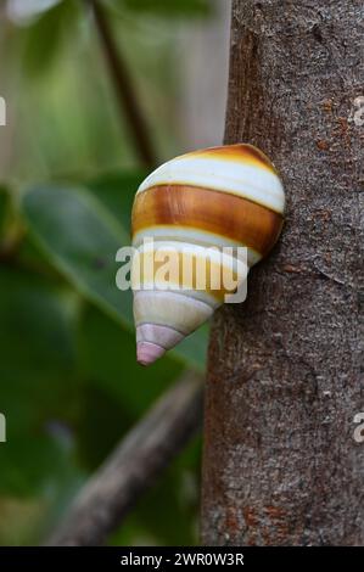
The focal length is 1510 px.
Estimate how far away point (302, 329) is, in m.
0.311
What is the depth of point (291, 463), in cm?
32.0
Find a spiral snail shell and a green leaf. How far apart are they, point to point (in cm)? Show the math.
Spiral snail shell: pixel (197, 226), depth ≈ 29.8 cm
Green leaf: pixel (91, 251), depth ≈ 45.6 cm
Difference across the image ≈ 3.0 cm
Depth difference = 45.6 - 29.8 = 15.8 cm
Total distance = sqrt(difference across the image^2 + depth difference^2) = sqrt(3.0^2 + 15.8^2) = 16.1 cm
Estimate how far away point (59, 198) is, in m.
0.482
